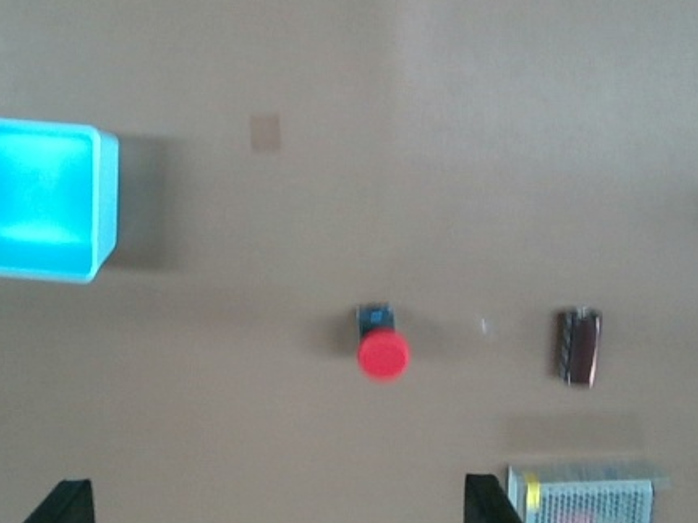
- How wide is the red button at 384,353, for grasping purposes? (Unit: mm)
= 38
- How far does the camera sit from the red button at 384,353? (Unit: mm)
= 475
